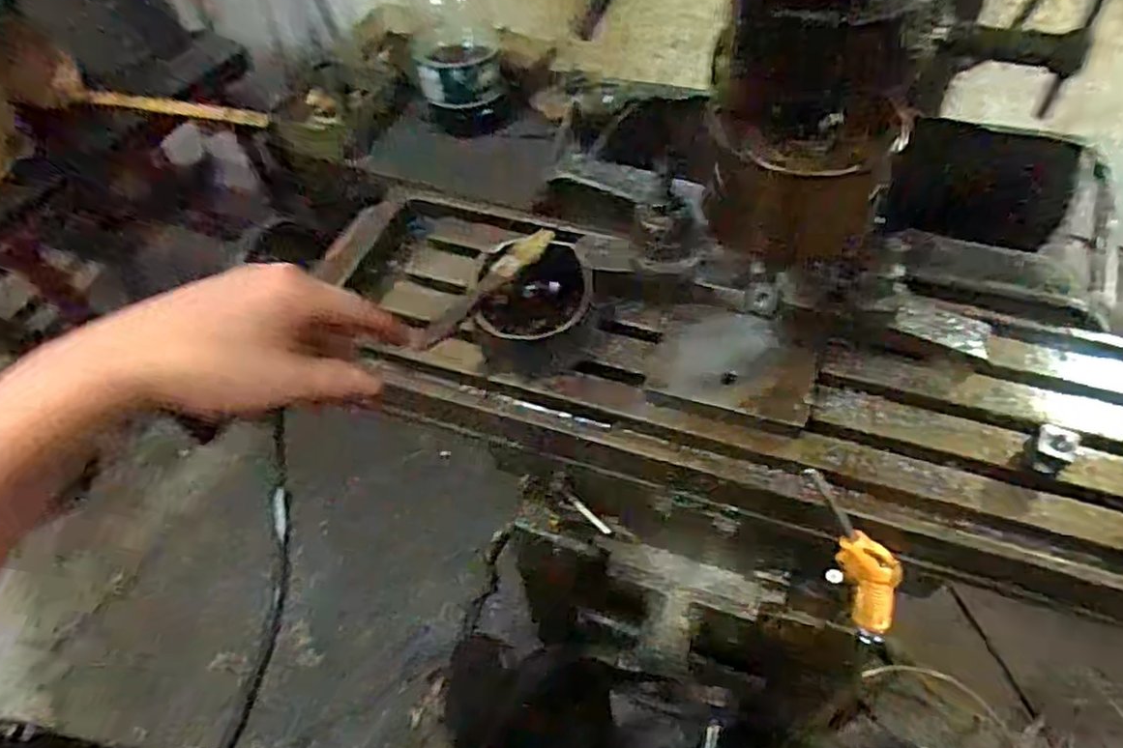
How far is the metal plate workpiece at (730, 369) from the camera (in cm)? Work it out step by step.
Opposite edges: (655, 348), (815, 386)
Real size parallel to the image plane ≈ 13.5 cm
Size in pixels = √((815 − 655)² + (386 − 348)²) = 164 px
Focal length ≈ 660 px
Distance = focal length × real size ÷ size in pixels = 660 × 13.5 ÷ 164 = 54.3 cm
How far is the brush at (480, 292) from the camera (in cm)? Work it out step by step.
Opposite edges: (412, 348), (551, 230)
Real size parallel to the image plane ≈ 15.4 cm
Size in pixels = √((551 − 412)² + (348 − 230)²) = 182 px
Distance = focal length × real size ÷ size in pixels = 660 × 15.4 ÷ 182 = 55.8 cm
